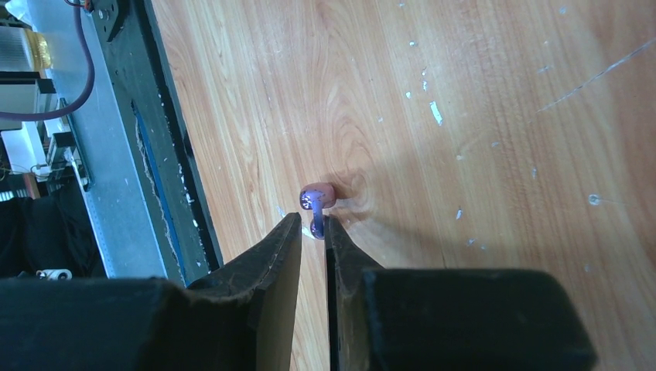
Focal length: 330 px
The estimated depth of point (254, 109) from the camera is 8 inches.
The estimated depth of point (370, 137) from the camera is 6 inches.
The estimated depth of point (551, 339) from the camera is 1 inch.
The estimated depth of point (473, 351) from the camera is 1 inch.
